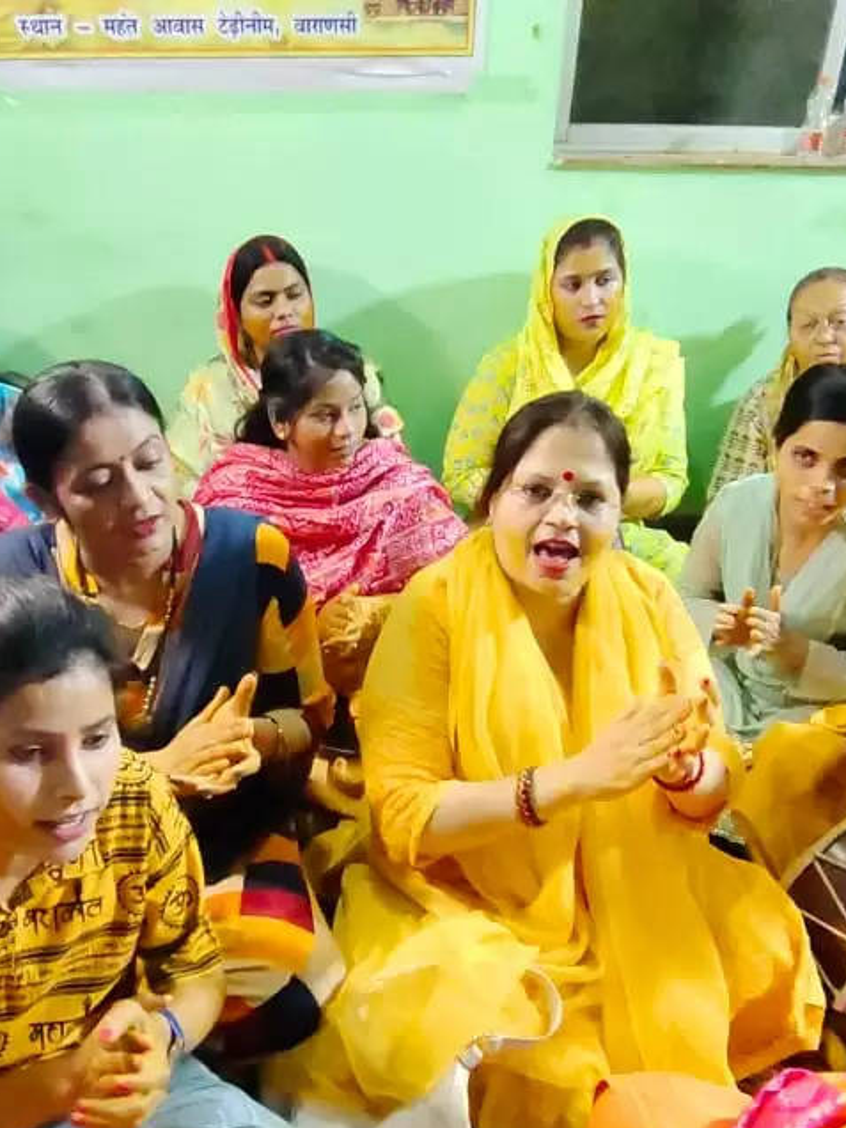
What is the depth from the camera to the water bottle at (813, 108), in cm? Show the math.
Opposite edges: (824, 71), (805, 156)
Physical span across the line of sight ≈ 24.5 cm
Span in pixels = √((824 − 805)² + (156 − 71)²) = 87 px
Focal length ≈ 1140 px
Depth = focal length × physical span / span in pixels = 1140 × 24.5 / 87 = 321.0 cm
